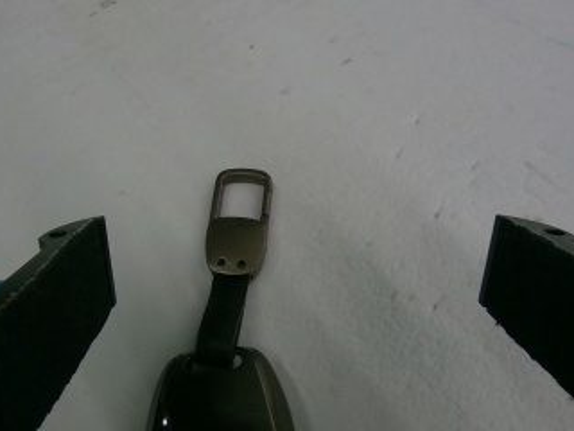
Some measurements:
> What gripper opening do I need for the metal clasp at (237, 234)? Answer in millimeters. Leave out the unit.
20
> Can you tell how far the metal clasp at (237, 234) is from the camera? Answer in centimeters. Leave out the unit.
13.2
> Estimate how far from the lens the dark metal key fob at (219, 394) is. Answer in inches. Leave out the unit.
3.9
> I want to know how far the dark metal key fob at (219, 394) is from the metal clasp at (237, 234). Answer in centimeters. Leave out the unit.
5.1
